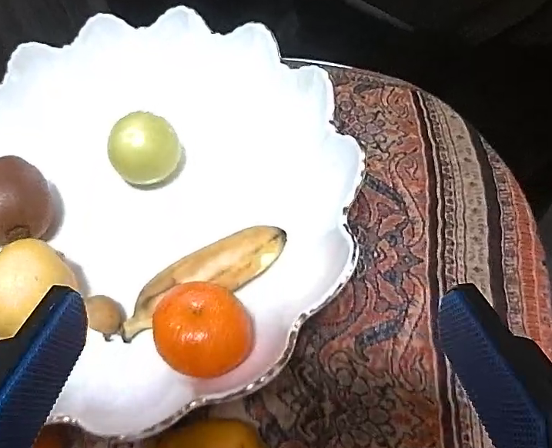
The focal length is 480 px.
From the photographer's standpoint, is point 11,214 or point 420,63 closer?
point 11,214

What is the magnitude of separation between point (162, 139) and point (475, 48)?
0.269m

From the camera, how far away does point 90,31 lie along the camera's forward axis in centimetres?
31.3

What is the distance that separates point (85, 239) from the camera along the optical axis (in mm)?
293

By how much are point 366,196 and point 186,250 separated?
121 mm

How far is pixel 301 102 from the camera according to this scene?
28.5 cm

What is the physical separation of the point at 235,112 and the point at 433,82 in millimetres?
211

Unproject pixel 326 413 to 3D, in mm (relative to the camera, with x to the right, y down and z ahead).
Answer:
(27, 102, 240)

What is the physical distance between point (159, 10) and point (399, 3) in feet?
0.992

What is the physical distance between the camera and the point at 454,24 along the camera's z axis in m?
0.352

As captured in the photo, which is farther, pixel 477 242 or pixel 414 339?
pixel 477 242

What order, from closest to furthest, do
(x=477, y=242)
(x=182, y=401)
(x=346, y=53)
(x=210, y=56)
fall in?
(x=182, y=401) → (x=477, y=242) → (x=210, y=56) → (x=346, y=53)

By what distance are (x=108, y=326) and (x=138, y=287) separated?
0.111ft

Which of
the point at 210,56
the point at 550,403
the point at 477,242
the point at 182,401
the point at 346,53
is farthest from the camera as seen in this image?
the point at 346,53

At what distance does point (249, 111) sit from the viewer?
1.018 ft

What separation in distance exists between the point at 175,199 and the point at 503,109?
0.302 metres

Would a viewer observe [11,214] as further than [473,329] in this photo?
Yes

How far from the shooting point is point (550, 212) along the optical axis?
0.458 metres

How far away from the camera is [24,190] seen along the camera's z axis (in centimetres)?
26.1

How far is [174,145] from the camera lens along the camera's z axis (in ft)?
0.957

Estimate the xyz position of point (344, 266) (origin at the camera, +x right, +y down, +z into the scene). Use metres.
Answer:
(0.030, 0.019, 0.211)

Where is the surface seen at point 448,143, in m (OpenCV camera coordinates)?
(0.127, -0.056, 0.330)

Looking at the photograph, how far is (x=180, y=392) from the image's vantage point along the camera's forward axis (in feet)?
0.691
